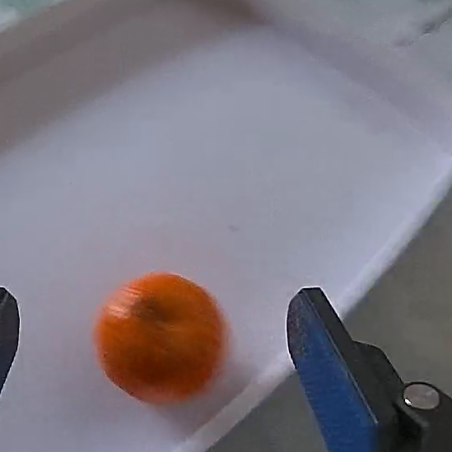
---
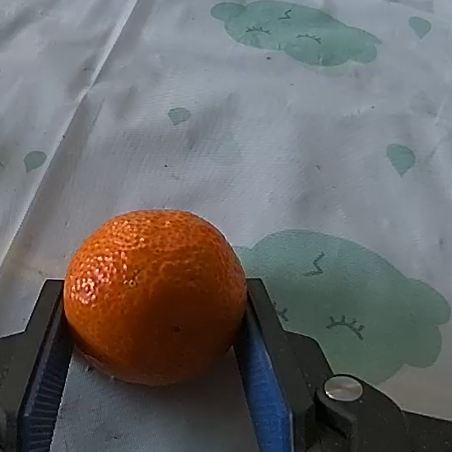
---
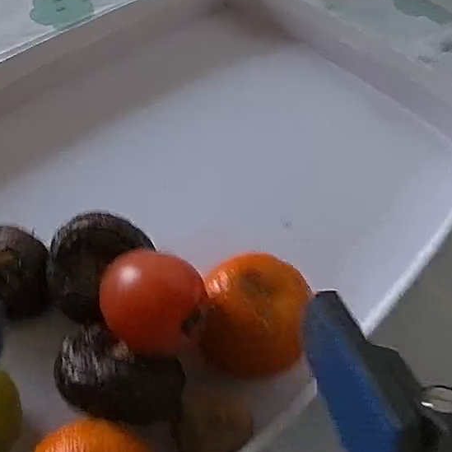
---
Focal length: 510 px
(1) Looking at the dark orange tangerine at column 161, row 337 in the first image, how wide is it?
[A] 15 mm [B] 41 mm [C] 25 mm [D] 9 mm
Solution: [B] 41 mm
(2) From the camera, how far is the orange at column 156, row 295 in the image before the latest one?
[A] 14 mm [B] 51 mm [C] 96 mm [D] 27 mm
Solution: [C] 96 mm
